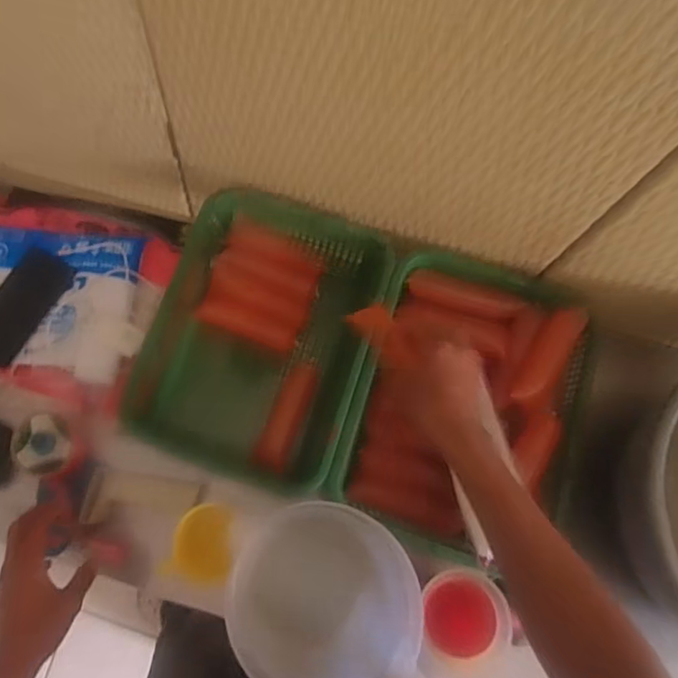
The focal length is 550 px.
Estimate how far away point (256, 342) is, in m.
0.683
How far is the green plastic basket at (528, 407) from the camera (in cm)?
71.3
